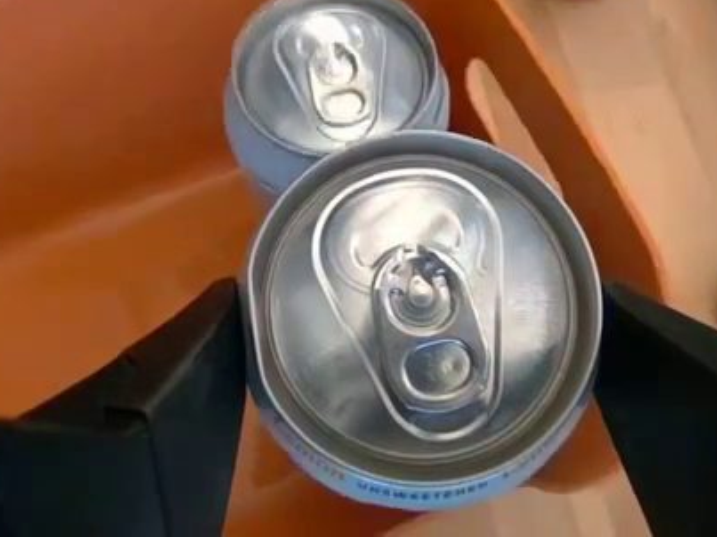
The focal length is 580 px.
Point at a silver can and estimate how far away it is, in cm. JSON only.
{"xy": [422, 304], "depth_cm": 8.9}
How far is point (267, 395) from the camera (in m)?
0.088
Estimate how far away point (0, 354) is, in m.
0.249
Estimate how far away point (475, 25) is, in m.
0.184
